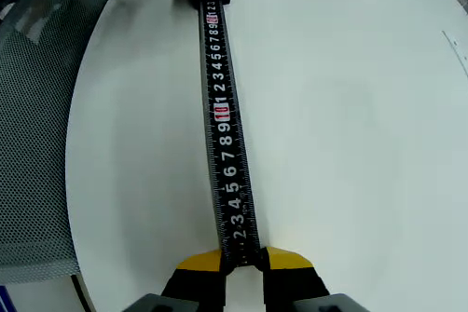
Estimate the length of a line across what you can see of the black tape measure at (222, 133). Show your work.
Real size ≈ 2.3 cm
Edge pixels: (206, 136), (241, 131)
Size in pixels = √((241 − 206)² + (136 − 131)²) = 35 px
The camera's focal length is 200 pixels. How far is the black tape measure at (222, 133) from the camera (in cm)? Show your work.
Depth = focal length × real size ÷ size in pixels = 200 × 2.3 ÷ 35 = 13.1 cm
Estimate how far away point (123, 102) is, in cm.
14.8
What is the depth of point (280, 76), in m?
0.14
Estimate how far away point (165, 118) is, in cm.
14.3
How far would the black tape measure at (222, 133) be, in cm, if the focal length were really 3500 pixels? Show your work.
Depth = focal length × real size ÷ size in pixels = 3500 × 2.3 ÷ 35 = 230.0 cm
